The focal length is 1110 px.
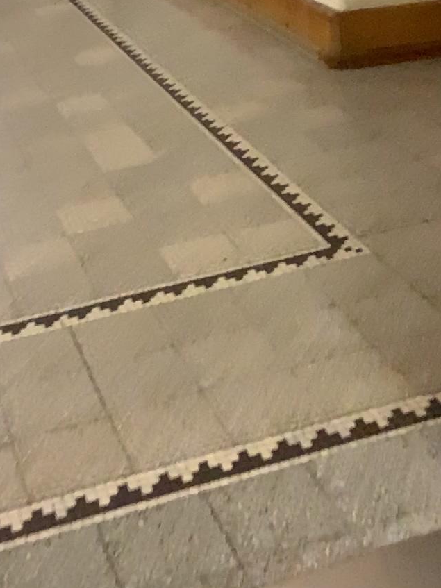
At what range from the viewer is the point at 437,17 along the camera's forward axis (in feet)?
13.8

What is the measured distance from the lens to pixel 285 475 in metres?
2.10

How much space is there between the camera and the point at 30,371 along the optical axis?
98.0 inches

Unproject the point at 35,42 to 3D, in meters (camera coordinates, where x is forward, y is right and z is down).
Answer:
(4.78, -0.81, -1.10)

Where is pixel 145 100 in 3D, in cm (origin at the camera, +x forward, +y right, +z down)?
(404, -28, -71)

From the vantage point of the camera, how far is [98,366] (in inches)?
97.9

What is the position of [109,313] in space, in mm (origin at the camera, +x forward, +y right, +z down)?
(2696, -269, 47)

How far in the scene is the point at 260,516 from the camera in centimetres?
201

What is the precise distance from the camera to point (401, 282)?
2.69m

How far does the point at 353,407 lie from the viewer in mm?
2270

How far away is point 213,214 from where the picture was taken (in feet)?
10.3

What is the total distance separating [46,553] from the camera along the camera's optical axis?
1965 mm
